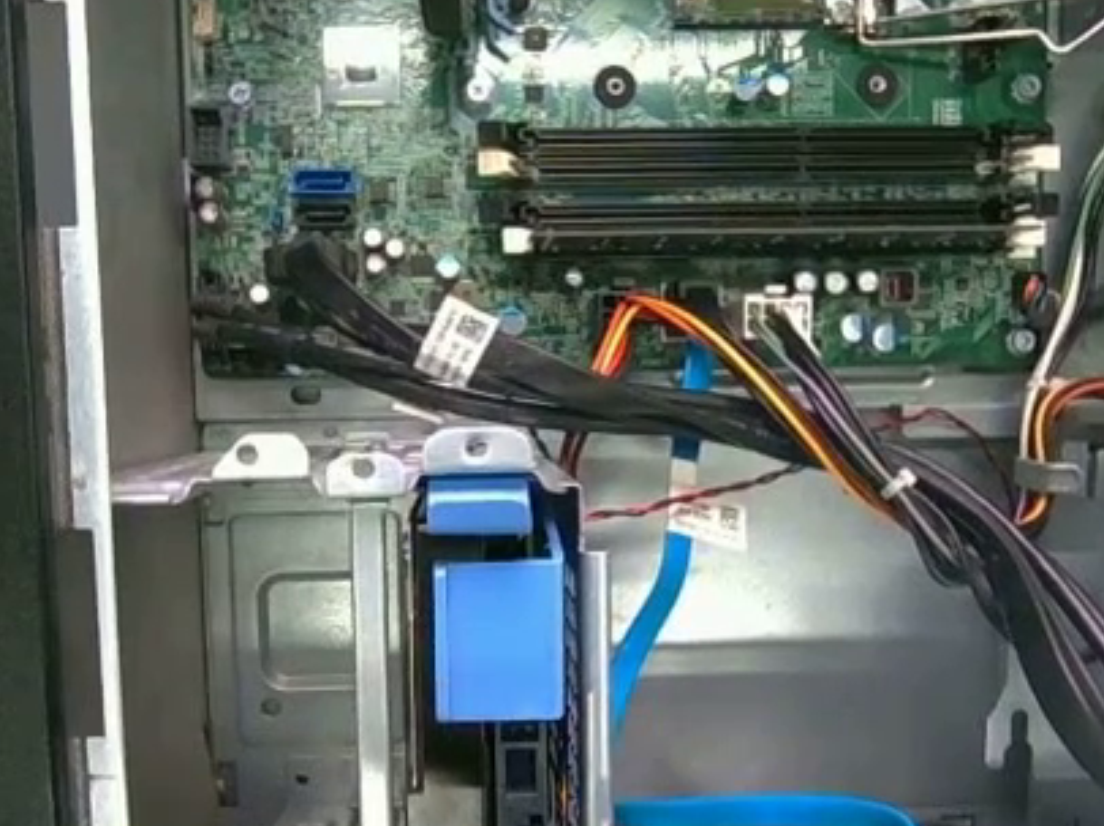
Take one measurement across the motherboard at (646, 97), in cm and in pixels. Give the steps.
Actual span: about 24.4 cm
Edge pixels: (188, 97), (1045, 97)
Apparent span = 1045 - 188 = 857 px
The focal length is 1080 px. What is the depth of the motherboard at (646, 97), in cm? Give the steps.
Distance = focal length * actual span / apparent span = 1080 * 24.4 / 857 = 30.7 cm
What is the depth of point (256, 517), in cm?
32.8
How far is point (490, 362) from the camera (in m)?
0.244
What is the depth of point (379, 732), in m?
0.179
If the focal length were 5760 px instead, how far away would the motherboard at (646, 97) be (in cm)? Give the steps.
Distance = focal length * actual span / apparent span = 5760 * 24.4 / 857 = 164.0 cm
